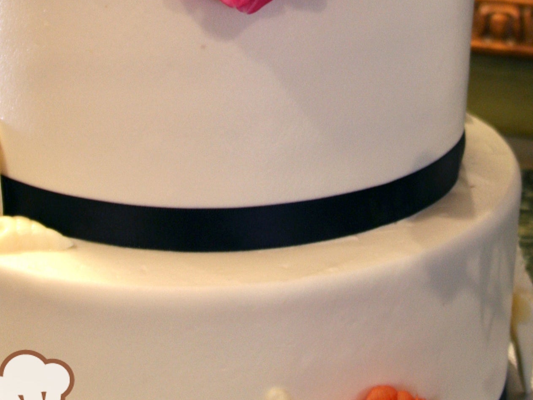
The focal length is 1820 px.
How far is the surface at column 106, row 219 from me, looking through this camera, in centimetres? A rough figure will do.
Approximately 70 cm
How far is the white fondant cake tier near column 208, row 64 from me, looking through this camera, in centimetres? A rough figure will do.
Approximately 68 cm
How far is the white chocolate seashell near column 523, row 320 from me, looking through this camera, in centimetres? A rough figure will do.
Approximately 82 cm
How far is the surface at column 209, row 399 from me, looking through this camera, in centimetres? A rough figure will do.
Approximately 69 cm
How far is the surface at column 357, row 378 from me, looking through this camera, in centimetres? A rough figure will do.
Approximately 71 cm
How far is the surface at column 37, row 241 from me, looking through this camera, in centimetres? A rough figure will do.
Approximately 71 cm
